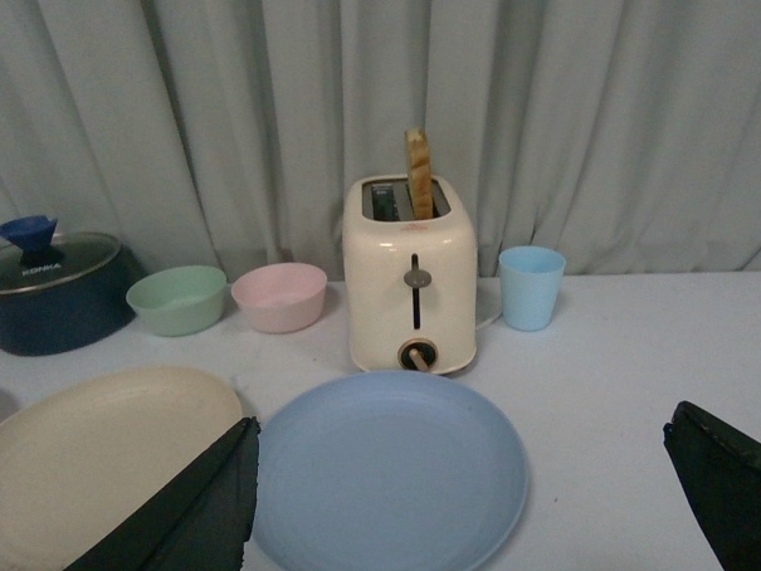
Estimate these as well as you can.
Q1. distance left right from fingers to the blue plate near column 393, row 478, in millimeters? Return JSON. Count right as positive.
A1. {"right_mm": -17}

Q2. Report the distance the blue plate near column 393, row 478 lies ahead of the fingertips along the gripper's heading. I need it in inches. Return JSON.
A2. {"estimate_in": 8.3}

